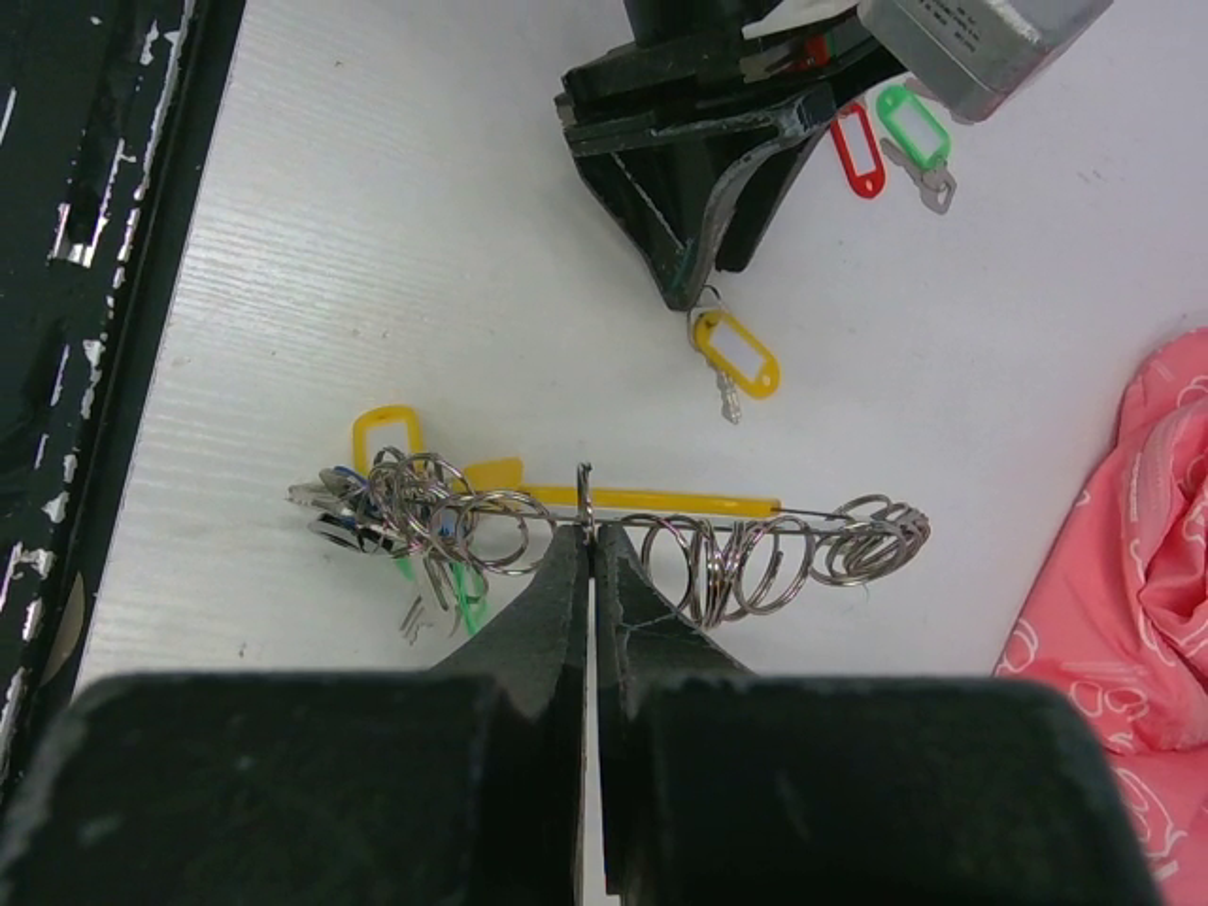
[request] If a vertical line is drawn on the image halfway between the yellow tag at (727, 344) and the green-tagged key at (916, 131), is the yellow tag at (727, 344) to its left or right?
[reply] Left
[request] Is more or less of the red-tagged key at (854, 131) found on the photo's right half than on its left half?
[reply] More
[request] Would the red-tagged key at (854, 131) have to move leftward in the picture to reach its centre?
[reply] Yes
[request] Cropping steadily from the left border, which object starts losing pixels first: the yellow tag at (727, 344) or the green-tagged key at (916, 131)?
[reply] The yellow tag
